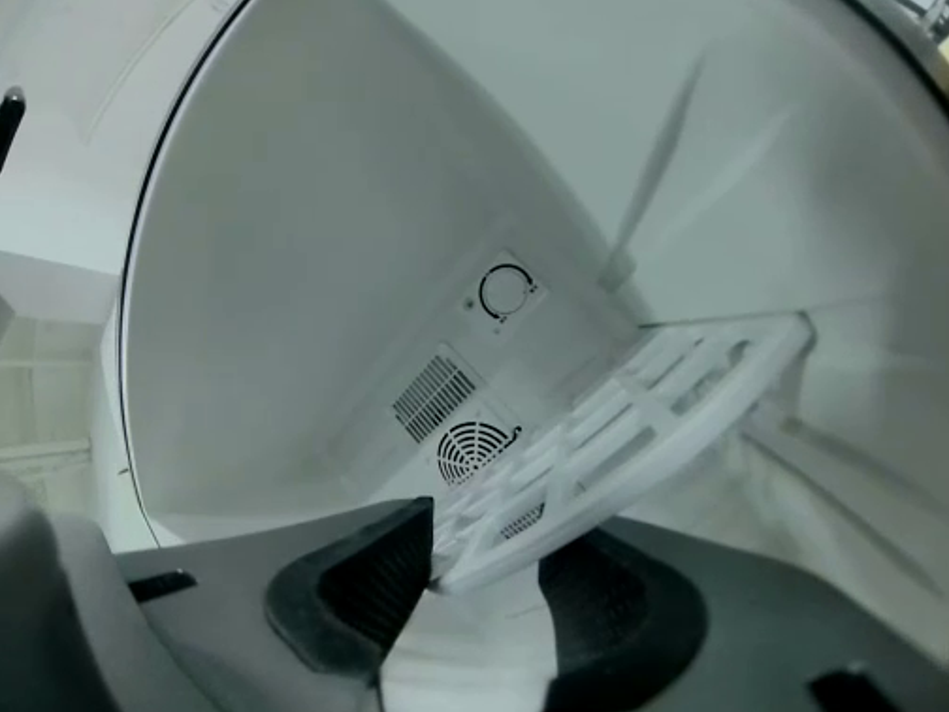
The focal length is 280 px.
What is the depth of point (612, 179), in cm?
6.7
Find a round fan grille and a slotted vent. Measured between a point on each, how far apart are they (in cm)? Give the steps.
Round fan grille: pixel (479, 449), depth ≈ 24.8 cm
Slotted vent: pixel (435, 394), depth ≈ 25.9 cm
Difference in the image plane ≈ 6.3 cm
Depth difference = 25.9 - 24.8 = 1.1 cm
Total distance = sqrt(difference in the image plane^2 + depth difference^2) = sqrt(6.3^2 + 1.1^2) = 6.4 cm
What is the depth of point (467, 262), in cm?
22.2
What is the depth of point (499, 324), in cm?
23.3
